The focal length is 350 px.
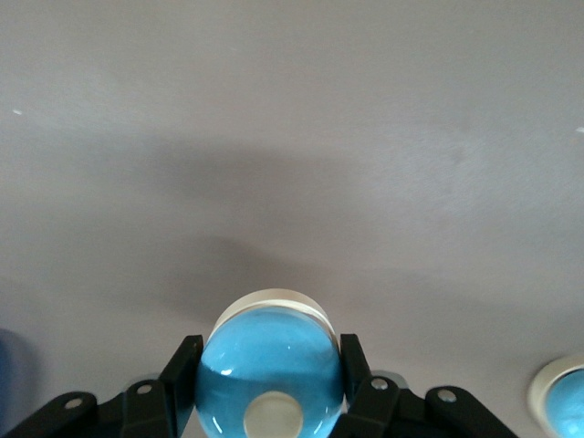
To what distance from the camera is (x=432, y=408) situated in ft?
0.329

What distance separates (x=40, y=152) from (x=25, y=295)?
0.389ft

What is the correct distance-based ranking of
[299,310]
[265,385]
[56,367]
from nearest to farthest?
1. [265,385]
2. [299,310]
3. [56,367]

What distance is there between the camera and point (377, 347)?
266mm

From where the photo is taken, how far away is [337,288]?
0.862 feet

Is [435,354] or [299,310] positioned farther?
[435,354]

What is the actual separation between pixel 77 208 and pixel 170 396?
214 millimetres

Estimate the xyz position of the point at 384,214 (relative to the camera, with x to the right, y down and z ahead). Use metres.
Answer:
(0.064, -0.004, 0.252)

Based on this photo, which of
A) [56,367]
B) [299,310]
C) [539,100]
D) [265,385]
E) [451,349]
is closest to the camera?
[265,385]

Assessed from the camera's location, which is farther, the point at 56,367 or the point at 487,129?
the point at 56,367

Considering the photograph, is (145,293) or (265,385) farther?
(145,293)

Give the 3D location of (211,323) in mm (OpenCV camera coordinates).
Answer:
(-65, 81, 276)

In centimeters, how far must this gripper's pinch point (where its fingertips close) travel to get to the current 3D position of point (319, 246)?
10.8

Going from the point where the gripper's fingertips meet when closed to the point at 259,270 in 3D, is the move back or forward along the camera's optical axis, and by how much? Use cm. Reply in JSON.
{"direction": "forward", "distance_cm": 10.3}

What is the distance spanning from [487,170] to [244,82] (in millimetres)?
180

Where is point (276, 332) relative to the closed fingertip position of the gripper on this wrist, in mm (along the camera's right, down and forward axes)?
(4, -20, -38)

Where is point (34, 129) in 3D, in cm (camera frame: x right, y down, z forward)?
(-20.0, -7.0, 26.8)

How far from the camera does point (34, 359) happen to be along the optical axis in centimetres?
29.7

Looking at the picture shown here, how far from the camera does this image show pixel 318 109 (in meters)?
0.246

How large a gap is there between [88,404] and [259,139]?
0.627ft

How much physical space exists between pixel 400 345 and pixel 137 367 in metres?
0.211

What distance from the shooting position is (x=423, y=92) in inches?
9.38

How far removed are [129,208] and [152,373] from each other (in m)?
0.136

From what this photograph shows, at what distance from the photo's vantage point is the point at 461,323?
257mm

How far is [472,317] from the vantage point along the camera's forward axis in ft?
0.838

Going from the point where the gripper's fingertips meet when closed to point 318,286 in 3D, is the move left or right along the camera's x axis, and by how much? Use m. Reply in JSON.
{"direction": "right", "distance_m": 0.029}

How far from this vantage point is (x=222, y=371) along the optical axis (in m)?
0.120
